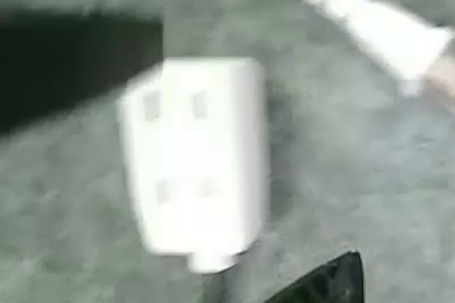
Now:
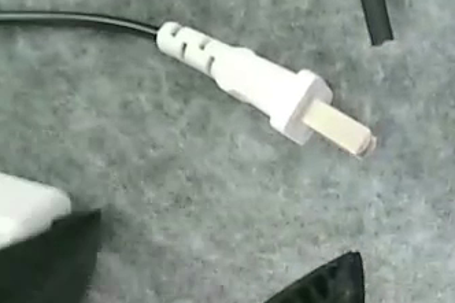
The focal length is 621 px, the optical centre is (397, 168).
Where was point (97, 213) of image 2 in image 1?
moved
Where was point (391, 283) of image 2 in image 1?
out of view
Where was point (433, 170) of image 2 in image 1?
out of view
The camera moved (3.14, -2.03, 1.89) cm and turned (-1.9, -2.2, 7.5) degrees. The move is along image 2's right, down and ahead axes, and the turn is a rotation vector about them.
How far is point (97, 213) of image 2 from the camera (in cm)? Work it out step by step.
Match in image 1: it moved, so can't triangulate
Depth ≈ 15.8 cm
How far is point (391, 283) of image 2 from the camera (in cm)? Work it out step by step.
Match in image 1: out of view, so can't triangulate
Depth ≈ 16.6 cm
